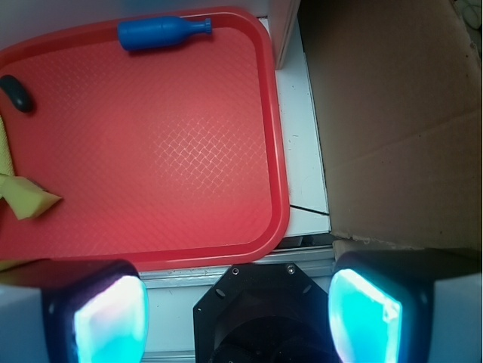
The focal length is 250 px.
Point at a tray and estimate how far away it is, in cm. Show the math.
Position in the image: (189, 152)
Edges: (130, 54), (147, 270)
Apparent size = sqrt((147 - 130)^2 + (270 - 54)^2) = 217 px
Actual size ≈ 27.1 cm
Distance from the camera = focal length * actual size / apparent size = 250 * 27.1 / 217 = 31.2 cm
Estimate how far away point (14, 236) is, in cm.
30.4
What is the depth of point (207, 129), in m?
0.307
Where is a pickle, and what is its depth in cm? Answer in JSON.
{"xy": [16, 94], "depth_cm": 29.7}
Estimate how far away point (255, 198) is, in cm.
30.2
